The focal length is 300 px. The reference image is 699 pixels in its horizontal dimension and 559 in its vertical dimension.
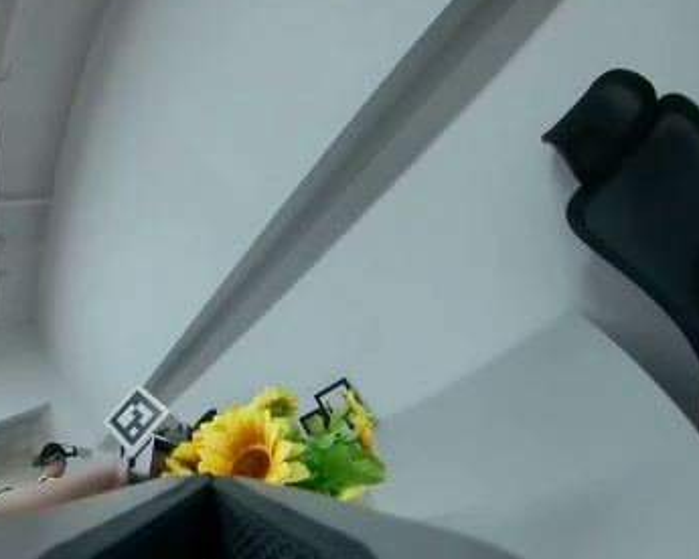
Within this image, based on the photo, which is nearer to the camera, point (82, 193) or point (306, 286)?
point (306, 286)

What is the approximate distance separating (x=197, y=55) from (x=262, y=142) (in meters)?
0.469

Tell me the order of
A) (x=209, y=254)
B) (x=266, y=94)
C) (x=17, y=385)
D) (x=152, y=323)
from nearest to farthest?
1. (x=266, y=94)
2. (x=209, y=254)
3. (x=152, y=323)
4. (x=17, y=385)

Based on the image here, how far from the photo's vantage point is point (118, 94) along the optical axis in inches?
41.75

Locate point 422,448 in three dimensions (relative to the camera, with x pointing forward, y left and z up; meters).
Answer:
(0.965, -0.271, -0.535)

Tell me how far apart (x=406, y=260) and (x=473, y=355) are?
0.327 metres

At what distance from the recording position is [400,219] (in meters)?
0.930

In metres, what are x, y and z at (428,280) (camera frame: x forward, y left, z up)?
(0.925, -0.224, -0.001)

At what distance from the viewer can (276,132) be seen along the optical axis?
857 mm

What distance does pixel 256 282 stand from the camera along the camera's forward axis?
1.110 metres

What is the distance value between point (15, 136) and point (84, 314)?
1196mm

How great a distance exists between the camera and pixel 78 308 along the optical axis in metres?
1.438

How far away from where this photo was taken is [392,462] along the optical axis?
100.4cm

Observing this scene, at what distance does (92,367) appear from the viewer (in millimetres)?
1476

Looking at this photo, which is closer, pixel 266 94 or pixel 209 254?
pixel 266 94

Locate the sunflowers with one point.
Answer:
(264, 448)

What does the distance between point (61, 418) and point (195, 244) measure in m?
2.351

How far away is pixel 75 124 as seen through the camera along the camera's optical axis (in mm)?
1206
